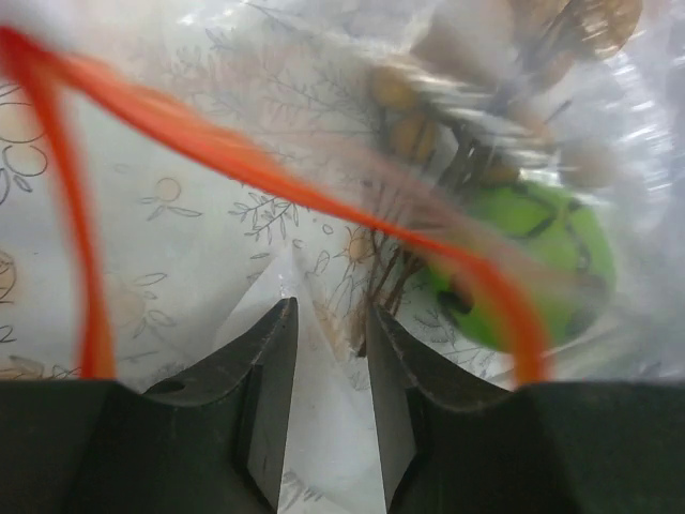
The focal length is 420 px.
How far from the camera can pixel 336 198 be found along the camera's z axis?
0.184m

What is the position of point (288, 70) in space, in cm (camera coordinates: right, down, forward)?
(-1.8, -7.3, 16.1)

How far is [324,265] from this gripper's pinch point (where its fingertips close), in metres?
0.039

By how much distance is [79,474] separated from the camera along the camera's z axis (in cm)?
3.0

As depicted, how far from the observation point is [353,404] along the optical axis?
0.684 feet

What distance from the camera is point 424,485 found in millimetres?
64

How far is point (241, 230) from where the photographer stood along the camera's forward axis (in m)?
0.158

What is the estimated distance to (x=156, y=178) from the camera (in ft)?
0.451

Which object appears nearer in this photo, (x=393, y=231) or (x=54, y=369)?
(x=54, y=369)

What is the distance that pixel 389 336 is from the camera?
107mm

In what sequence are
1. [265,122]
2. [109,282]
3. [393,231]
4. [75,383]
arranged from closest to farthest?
[75,383]
[109,282]
[265,122]
[393,231]

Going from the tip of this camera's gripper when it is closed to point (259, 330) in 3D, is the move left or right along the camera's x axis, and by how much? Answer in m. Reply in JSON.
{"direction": "left", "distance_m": 0.019}

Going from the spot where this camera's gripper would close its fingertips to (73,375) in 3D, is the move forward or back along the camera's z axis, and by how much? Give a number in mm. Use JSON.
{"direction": "back", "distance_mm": 19}

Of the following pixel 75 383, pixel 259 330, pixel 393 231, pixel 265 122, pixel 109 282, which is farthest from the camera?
pixel 393 231

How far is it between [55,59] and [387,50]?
5.22 inches

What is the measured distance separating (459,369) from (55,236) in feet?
0.386

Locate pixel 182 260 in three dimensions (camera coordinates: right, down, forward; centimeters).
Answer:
(-5.3, 0.0, 14.6)

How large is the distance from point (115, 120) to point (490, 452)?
0.135 metres

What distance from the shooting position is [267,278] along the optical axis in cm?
16.8

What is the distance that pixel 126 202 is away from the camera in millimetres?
133

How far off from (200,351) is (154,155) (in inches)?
2.80

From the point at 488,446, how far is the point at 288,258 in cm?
13.8

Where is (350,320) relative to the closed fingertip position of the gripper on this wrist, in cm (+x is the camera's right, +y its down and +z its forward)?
(0.9, 1.0, 5.0)

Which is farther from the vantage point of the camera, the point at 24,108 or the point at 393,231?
the point at 393,231

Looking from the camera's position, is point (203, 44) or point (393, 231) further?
point (393, 231)

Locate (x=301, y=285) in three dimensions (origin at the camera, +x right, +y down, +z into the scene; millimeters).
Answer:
(-14, 10, 179)

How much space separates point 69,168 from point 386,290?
14.2 cm
